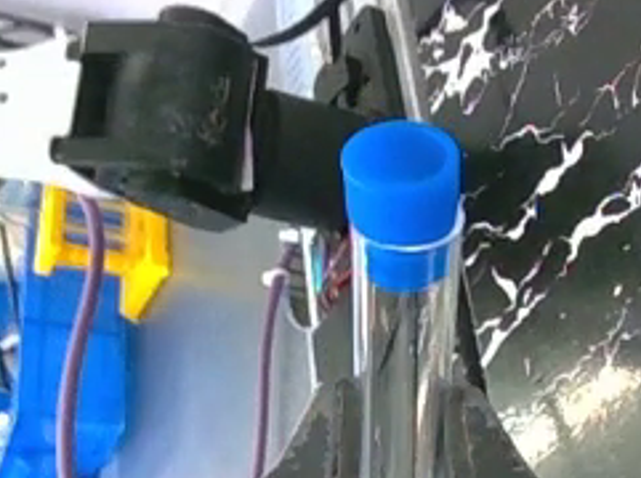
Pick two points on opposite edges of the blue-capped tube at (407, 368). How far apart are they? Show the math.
Physical size ≈ 1.2 cm
Edge pixels: (357, 370), (450, 367)
Apparent size = √((450 − 357)² + (370 − 367)²) = 93 px
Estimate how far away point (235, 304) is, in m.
0.676
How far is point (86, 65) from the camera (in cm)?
44.1
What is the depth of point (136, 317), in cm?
86.1
